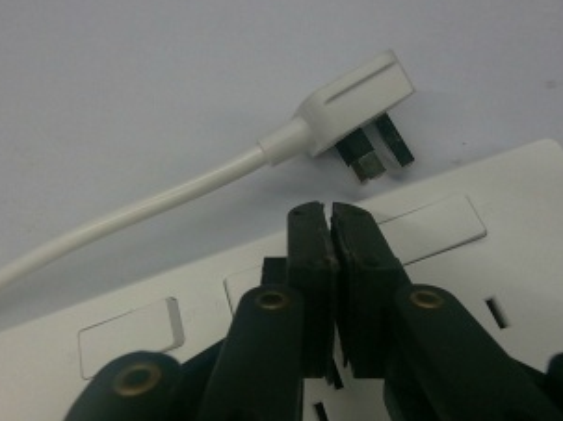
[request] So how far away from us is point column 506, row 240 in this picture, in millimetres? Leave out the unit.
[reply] 107
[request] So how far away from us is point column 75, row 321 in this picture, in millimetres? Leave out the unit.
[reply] 117
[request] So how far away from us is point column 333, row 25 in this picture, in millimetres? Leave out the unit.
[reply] 181
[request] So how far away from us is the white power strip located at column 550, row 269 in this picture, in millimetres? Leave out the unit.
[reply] 102
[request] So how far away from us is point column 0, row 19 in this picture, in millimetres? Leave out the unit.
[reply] 223
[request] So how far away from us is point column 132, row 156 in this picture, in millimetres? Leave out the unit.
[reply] 169
